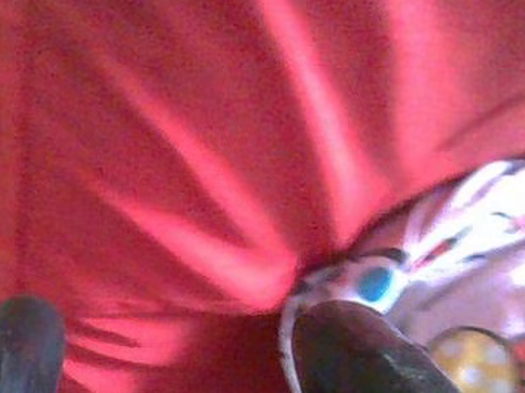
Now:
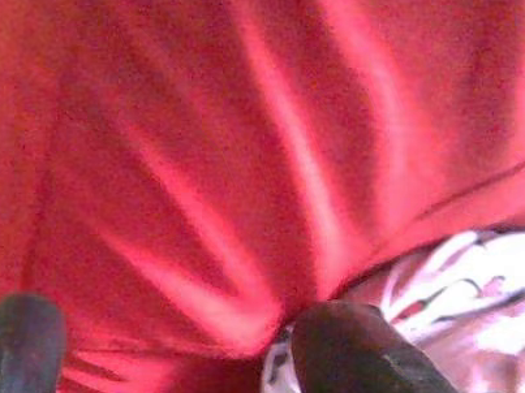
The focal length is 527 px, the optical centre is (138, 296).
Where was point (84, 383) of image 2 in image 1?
[96, 350]
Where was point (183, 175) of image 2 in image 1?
[175, 113]
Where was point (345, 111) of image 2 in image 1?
[356, 21]
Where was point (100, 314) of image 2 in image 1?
[104, 277]
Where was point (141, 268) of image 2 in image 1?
[141, 224]
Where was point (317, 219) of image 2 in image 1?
[330, 154]
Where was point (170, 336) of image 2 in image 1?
[181, 295]
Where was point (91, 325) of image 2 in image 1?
[96, 290]
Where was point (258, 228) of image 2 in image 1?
[265, 169]
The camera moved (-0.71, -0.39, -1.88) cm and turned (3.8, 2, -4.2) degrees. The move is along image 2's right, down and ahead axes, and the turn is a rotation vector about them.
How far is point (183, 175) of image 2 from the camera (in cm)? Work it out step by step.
Same point in image 1: (175, 113)
Lens distortion: small
Without the rotation = (175, 113) rotated by (-3.8, -2, 4.2) degrees = (168, 154)
Disparity in y = 154 - 175 = -21 px
Pixels from centre = 154 - 296 = -142 px
Depth = (focal length · move down - pixels from centre · move ahead) / disparity = (527 · (-0.39) - (-142) · (-1.88)) / (-21) = (-205.53 - 266.96) / (-21) = -472.49 / (-21) = 22.5 cm
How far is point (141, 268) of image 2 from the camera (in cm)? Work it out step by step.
Same point in image 1: (141, 224)
Lens distortion: small
Without the rotation = (141, 224) rotated by (-3.8, -2, 4.2) degrees = (127, 259)
Disparity in x = 127 - 141 = -14 px
Pixels from centre = 127 - 138 = -11 px
Depth = (focal length · move right - pixels from centre · move ahead) / disparity = (527 · (-0.71) - (-11) · (-1.88)) / (-14) = (-374.17 - 20.68) / (-14) = -394.85 / (-14) = 28.2 cm
